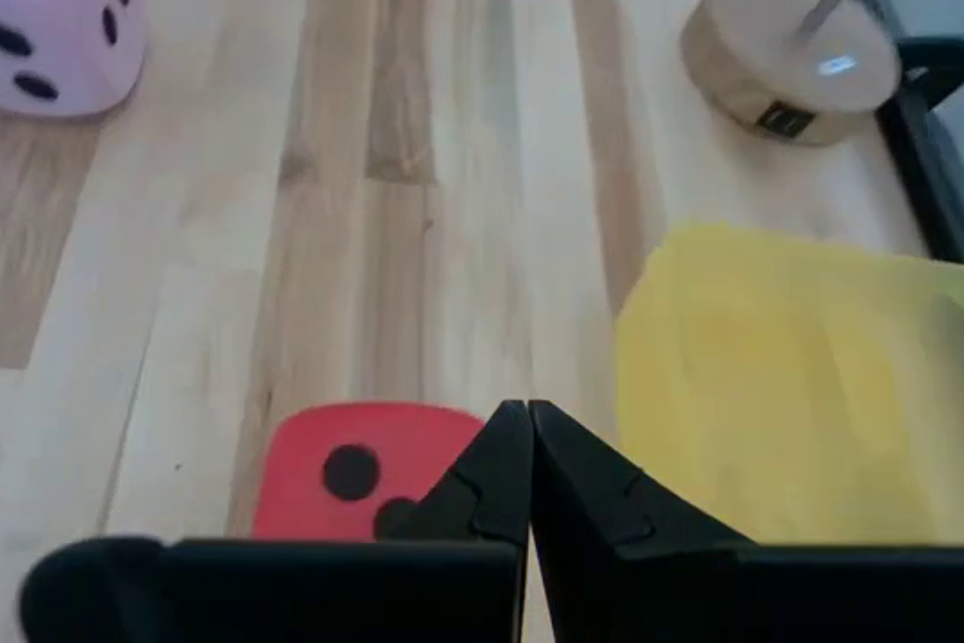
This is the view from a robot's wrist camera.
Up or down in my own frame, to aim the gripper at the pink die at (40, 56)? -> Up
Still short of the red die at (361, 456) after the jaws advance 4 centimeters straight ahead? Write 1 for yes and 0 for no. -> 1
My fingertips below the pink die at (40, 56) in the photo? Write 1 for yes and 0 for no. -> 1
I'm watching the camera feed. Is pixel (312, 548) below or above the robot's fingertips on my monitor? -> Below
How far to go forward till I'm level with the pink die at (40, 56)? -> Approx. 17.9 centimeters
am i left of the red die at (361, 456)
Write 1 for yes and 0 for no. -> 0
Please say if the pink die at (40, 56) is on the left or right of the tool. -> Left
